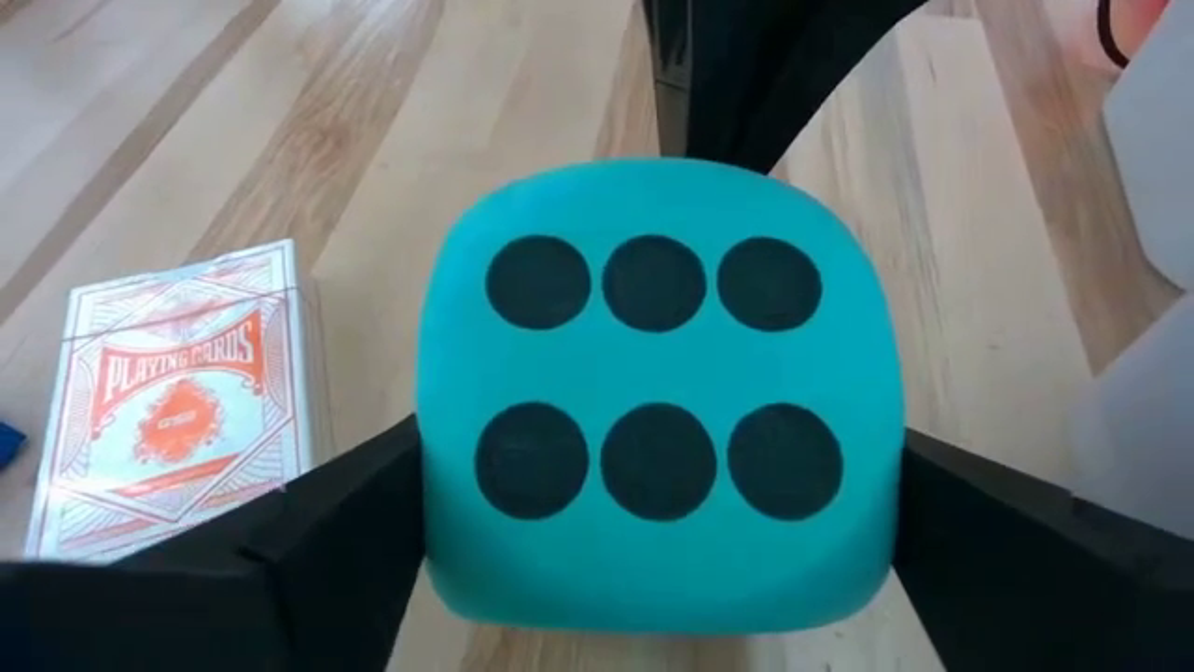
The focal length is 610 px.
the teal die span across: 0.075 meters
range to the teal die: 0.092 meters
